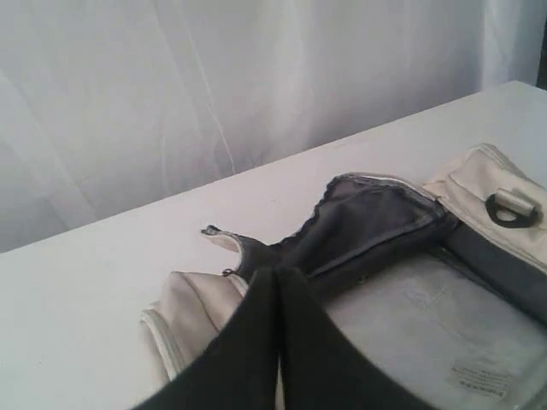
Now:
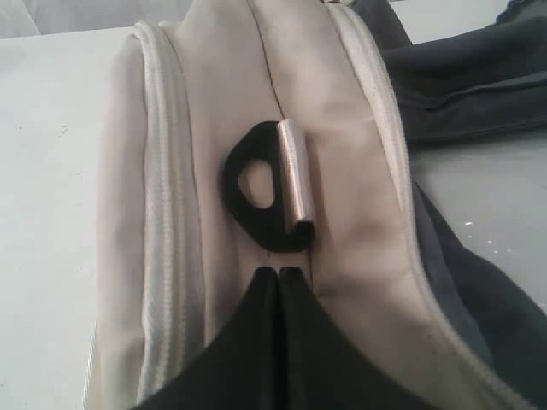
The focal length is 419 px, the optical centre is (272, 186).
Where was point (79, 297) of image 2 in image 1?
out of view
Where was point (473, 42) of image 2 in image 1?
[305, 247]
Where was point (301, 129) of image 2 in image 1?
hidden
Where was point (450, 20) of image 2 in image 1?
[295, 180]
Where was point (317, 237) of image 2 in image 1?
out of view
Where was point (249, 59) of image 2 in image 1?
[200, 330]
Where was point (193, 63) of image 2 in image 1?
[178, 351]
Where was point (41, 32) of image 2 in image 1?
out of view
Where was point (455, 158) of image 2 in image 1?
hidden
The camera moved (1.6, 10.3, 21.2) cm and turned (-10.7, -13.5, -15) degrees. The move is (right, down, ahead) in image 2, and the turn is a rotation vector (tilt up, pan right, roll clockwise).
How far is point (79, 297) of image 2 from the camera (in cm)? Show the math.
In image 1: out of view, so can't triangulate
Estimated depth ≈ 27.7 cm
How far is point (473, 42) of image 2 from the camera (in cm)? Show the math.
In image 1: (305, 247)
Lens distortion: small
Corrected for the turn = (305, 247) rotated by (10.7, 13.5, 15) degrees = (399, 190)
Parallax in y = 190 − 42 = 148 px
Pixels from centre = 190 − 186 = 4 px
Depth = (focal length × move down − pixels from centre × move ahead) / parallax = (419 × 10.3 − 4 × 21.2) / 148 = (4315.7 − 84.8) / 148 = 4230.9 / 148 = 28.6 cm
